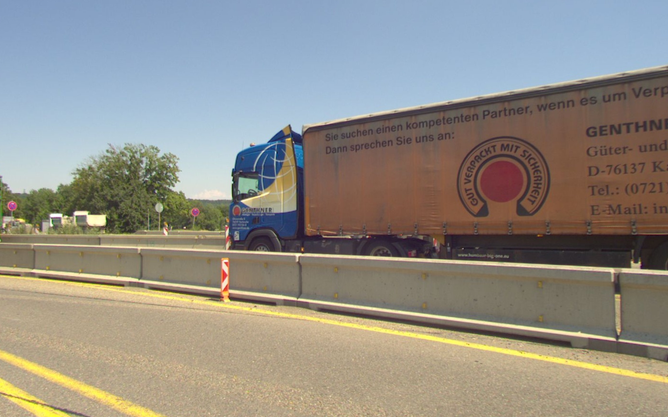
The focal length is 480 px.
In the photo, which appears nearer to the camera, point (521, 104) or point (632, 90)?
point (632, 90)

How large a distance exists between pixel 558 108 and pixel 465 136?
182 cm

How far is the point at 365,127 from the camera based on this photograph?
1178 centimetres

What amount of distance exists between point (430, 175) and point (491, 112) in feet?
5.95

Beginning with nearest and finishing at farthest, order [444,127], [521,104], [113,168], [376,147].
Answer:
[521,104] → [444,127] → [376,147] → [113,168]

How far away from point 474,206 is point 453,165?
99 cm

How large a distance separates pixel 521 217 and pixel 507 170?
956mm

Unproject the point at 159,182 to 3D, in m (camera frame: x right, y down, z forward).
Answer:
(-29.35, -4.32, 78.17)

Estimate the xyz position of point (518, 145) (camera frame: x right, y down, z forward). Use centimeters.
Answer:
(373, -126, 994)

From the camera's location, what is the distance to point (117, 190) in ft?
234

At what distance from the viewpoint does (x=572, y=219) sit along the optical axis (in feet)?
30.7

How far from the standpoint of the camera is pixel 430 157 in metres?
10.9

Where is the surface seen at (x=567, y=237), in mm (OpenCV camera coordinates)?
(4711, 563, 9974)

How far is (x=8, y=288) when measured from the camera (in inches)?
363

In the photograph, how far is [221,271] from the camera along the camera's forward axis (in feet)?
26.1

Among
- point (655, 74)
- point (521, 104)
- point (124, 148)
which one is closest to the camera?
point (655, 74)

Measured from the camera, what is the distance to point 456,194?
10.6 meters

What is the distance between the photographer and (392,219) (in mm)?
11349

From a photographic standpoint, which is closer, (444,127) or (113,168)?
(444,127)

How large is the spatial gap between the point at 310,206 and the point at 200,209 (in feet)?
120

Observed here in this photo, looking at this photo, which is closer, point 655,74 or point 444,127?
point 655,74

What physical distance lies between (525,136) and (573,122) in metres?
0.88

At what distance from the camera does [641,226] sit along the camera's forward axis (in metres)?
8.79
